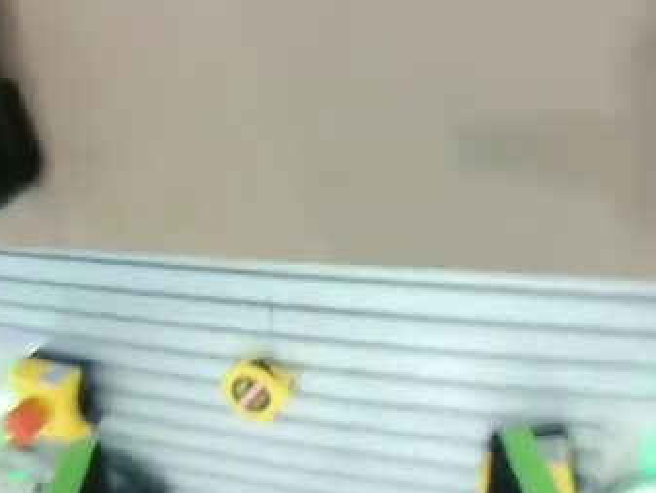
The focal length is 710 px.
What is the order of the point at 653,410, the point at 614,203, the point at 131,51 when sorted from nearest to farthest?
the point at 614,203 → the point at 131,51 → the point at 653,410

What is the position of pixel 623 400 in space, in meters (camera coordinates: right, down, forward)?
(0.245, 0.126, 0.541)

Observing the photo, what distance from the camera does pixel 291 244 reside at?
42.4 cm

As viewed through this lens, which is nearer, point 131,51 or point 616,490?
point 131,51

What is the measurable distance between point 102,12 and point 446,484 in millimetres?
499

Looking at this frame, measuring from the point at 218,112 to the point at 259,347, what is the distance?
29.0 centimetres

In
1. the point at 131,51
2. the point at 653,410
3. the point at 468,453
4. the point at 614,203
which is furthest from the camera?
the point at 468,453

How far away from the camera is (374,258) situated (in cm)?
41.1

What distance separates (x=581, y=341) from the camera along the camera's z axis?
0.54 meters

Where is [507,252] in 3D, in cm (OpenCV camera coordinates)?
(10.0, 0.3, 38.6)

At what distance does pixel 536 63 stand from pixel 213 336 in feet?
1.36

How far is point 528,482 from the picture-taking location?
0.12 meters

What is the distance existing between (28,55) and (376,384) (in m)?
0.39

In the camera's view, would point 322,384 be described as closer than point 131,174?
No

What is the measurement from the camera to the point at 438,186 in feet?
1.25

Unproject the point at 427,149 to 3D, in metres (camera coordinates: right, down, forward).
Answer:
(0.054, -0.052, 0.376)

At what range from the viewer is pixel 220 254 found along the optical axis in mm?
442

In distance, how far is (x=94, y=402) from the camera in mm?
738

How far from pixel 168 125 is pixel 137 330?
1.035 ft

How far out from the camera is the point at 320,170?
1.310 ft

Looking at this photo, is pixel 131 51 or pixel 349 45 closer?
pixel 349 45

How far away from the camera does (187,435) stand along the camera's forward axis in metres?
0.71

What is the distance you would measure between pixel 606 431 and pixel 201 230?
375 mm
